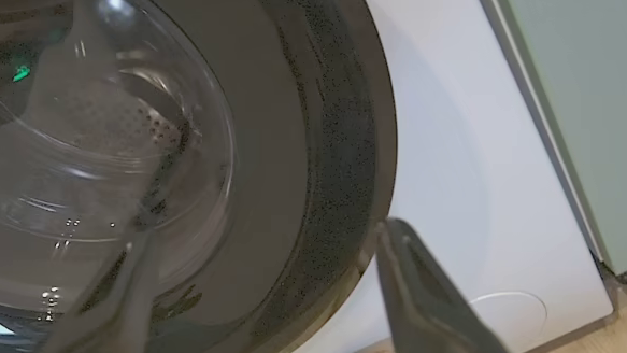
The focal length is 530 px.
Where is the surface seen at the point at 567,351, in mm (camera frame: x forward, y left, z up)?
(558, -258, -179)

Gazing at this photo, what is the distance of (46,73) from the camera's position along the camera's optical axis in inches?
12.90

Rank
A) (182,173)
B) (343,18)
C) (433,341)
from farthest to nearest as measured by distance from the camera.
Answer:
(182,173), (343,18), (433,341)

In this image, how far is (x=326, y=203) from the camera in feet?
1.15

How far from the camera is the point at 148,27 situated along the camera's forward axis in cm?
31.0

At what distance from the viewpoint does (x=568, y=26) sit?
0.35 meters

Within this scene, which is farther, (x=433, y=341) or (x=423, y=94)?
(x=423, y=94)

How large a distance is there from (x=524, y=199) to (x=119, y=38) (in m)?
0.32

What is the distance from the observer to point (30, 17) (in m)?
0.30

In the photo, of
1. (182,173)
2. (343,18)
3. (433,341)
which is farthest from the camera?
(182,173)

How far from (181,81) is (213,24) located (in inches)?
2.34

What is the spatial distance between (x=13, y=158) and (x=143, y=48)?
13.3 cm

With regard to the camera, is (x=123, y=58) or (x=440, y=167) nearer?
(x=123, y=58)

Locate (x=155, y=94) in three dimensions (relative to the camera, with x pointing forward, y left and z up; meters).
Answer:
(0.343, 0.105, 0.054)

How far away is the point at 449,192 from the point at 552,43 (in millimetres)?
124

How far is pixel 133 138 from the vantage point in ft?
1.19

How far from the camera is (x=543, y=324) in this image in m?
0.52

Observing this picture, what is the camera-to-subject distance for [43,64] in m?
0.32

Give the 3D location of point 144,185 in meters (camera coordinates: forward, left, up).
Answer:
(0.385, 0.126, -0.007)

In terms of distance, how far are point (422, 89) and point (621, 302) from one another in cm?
36.9

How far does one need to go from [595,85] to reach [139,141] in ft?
1.05

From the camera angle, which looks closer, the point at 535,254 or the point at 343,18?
the point at 343,18

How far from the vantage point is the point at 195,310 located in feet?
1.35
